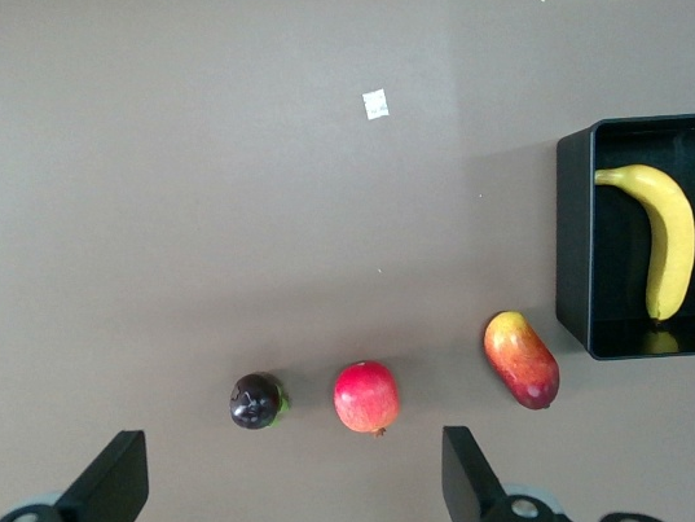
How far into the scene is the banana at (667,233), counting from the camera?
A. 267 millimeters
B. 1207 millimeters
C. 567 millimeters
C.
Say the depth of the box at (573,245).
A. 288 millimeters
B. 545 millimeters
B.
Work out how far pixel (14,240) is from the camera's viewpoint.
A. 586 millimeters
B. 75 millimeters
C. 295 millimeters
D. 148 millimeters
A.
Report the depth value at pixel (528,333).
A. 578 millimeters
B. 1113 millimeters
A.
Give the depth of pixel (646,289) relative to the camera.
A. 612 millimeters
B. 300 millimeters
A.
